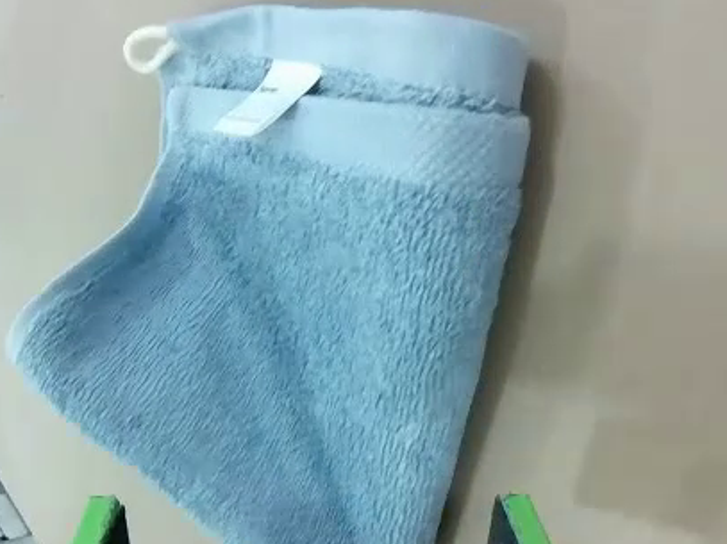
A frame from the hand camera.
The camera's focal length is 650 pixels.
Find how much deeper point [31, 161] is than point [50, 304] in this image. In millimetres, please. approx. 211 millimeters
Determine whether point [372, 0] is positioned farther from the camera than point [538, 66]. yes
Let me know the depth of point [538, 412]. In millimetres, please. approx. 166 millimeters
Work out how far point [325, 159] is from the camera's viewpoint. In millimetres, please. approx. 187 millimeters
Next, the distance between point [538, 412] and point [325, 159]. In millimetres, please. approx. 93 millimeters
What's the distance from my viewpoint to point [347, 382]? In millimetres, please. approx. 192 millimeters
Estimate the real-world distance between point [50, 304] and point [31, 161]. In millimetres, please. approx. 267 millimeters
